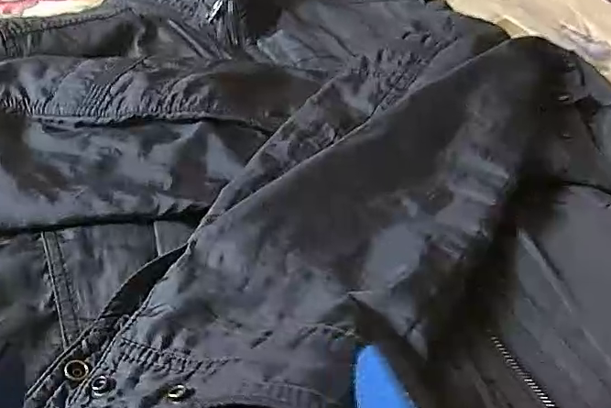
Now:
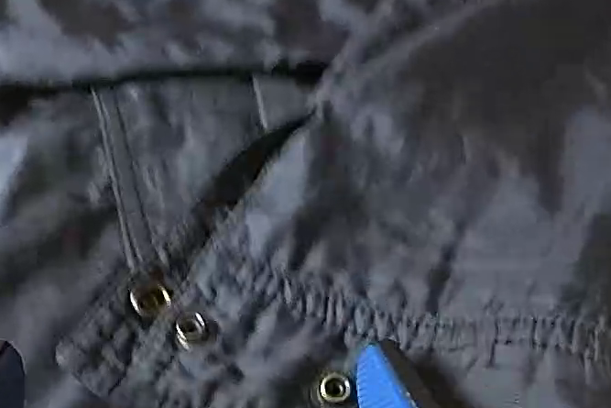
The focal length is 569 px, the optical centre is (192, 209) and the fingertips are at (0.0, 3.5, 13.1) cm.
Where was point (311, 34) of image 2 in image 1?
[197, 186]
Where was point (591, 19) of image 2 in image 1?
[417, 149]
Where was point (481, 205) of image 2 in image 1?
[297, 302]
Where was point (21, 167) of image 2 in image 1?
out of view
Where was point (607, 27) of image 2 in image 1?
[434, 153]
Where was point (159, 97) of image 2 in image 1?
[87, 238]
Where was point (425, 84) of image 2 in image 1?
[263, 222]
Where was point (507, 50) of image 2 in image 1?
[329, 193]
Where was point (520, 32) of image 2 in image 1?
[345, 172]
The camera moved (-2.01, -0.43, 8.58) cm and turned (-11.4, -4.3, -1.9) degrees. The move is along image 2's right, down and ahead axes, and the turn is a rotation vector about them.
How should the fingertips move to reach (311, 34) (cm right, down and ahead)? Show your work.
In image 1: (197, 186)
Lens distortion: too large to triangulate
Depth by eye ≈ 21.5 cm
Right of the camera ≈ 4.7 cm
Down from the camera ≈ -6.9 cm
Offset = (right, down, depth) − fingertips = (4.7, -6.9, 21.5) − (0.0, 3.5, 13.1) = (4.7, -10.4, 8.4) cm
Between the fingers? no
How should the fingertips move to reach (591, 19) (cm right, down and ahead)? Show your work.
In image 1: (417, 149)
Lens distortion: too large to triangulate
Depth by eye ≈ 17.3 cm
Right of the camera ≈ 15.6 cm
Down from the camera ≈ -7.4 cm
Offset = (right, down, depth) − fingertips = (15.6, -7.4, 17.3) − (0.0, 3.5, 13.1) = (15.6, -10.9, 4.2) cm
Between the fingers? no
